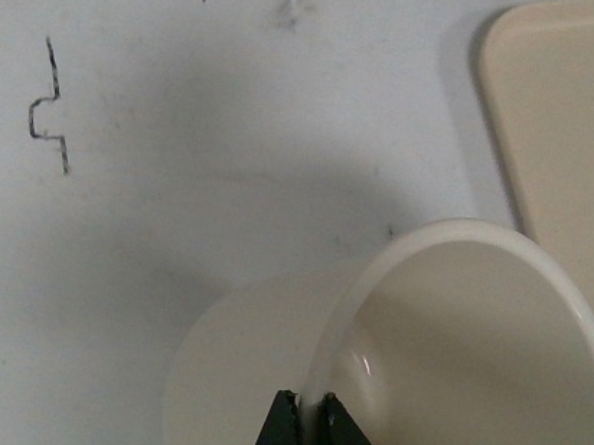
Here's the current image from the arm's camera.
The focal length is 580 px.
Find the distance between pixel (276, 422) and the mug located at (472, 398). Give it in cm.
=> 9.3
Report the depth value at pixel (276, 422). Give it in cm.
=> 8.7
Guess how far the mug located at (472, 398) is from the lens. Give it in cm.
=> 16.2
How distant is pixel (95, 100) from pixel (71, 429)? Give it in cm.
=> 14.6
